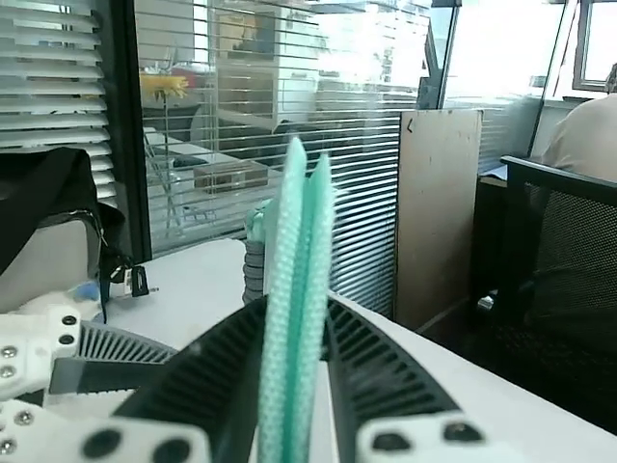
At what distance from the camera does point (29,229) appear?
0.416 metres

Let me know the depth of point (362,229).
1.365 metres

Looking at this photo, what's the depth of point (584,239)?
0.715 metres

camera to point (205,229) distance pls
0.929 metres

